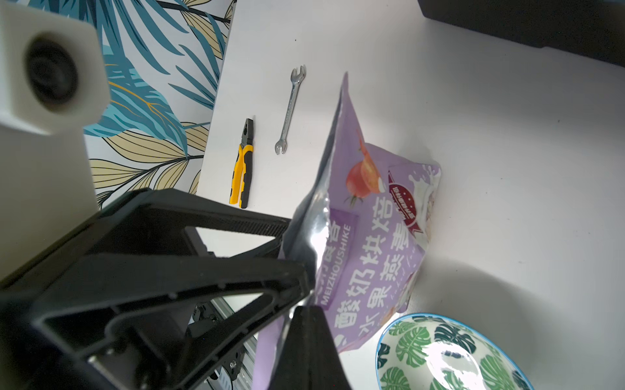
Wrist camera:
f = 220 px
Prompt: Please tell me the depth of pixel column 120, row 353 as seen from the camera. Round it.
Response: Approx. 0.08 meters.

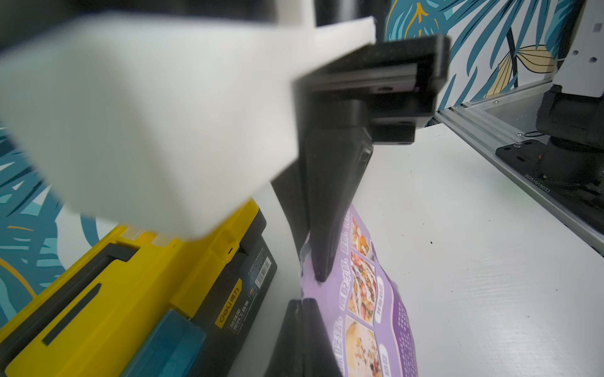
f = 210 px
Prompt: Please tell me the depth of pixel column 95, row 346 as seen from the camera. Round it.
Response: Approx. 0.16 meters.

